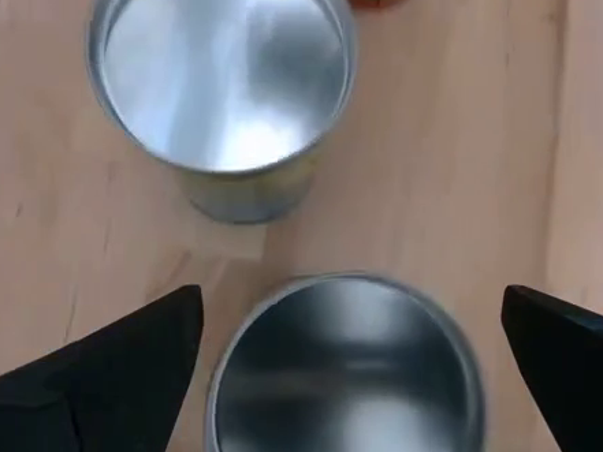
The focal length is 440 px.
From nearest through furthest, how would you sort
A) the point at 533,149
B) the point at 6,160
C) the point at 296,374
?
the point at 296,374, the point at 6,160, the point at 533,149

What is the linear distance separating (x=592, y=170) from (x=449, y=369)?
174 mm

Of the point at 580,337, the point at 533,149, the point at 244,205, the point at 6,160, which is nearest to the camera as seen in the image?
the point at 580,337

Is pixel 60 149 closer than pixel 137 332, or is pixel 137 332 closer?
pixel 137 332

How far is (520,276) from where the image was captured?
21.5cm

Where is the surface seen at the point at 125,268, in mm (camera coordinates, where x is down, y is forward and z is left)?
(19, 199, 78)

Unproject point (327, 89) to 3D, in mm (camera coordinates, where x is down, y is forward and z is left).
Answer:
(-36, 116, -7)

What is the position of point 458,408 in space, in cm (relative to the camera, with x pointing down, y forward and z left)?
(4.7, 11.2, -4.1)

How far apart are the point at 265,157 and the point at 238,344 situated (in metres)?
0.048

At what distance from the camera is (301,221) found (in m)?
0.209

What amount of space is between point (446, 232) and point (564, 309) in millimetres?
129

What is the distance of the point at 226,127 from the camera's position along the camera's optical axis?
0.375 feet

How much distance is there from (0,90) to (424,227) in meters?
0.206

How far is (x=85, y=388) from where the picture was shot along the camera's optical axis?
6.1 centimetres

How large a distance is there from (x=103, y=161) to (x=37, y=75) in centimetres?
5.1

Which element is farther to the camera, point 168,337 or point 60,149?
point 60,149

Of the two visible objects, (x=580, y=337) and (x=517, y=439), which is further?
(x=517, y=439)

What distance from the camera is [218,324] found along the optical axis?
0.200 metres

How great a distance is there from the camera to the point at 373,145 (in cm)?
21.6

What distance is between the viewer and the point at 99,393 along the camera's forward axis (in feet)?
0.211

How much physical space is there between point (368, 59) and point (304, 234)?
95mm

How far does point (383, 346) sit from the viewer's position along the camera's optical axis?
0.114 m

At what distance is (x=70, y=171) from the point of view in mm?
202
